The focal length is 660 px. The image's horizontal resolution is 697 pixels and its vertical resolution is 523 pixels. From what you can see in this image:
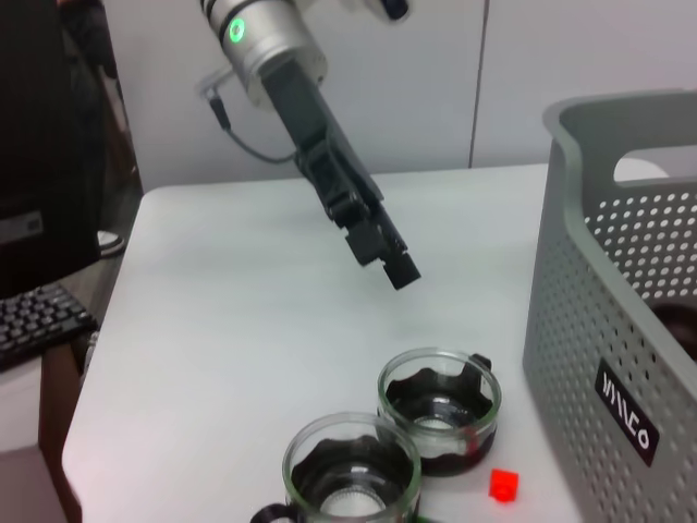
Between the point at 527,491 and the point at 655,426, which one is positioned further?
the point at 527,491

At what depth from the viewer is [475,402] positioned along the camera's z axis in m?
0.43

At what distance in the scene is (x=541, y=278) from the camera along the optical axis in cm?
42.4

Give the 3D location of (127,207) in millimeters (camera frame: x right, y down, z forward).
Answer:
(-703, -179, 2054)

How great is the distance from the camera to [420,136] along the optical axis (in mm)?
790

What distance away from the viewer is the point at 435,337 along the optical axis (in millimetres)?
524

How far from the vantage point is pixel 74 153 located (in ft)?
2.45

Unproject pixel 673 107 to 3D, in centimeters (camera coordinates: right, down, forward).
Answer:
(20.7, -10.3, 43.4)

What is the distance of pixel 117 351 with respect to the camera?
521mm

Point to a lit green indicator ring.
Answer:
[237, 29]

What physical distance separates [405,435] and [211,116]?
511 mm

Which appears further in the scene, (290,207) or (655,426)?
(290,207)

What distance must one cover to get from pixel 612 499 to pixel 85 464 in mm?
316

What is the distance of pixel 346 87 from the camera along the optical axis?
29.51 inches

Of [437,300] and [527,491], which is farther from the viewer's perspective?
[437,300]

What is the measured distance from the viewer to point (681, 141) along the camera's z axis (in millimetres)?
445

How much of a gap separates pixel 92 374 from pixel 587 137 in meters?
0.39

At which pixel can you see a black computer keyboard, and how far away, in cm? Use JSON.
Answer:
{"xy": [38, 327], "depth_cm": 82.7}

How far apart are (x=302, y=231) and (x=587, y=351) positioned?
0.37 metres
